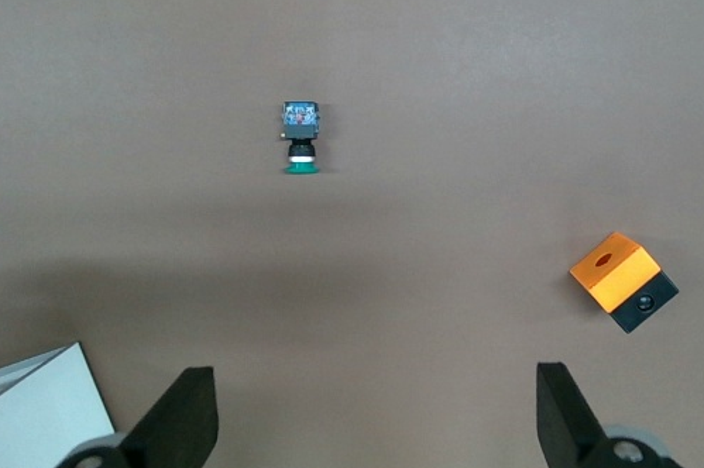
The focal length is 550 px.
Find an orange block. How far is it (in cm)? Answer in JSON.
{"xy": [617, 268], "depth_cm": 56.4}
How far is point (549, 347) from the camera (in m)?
0.65
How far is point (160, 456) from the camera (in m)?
0.12
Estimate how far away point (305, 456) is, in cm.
67.3
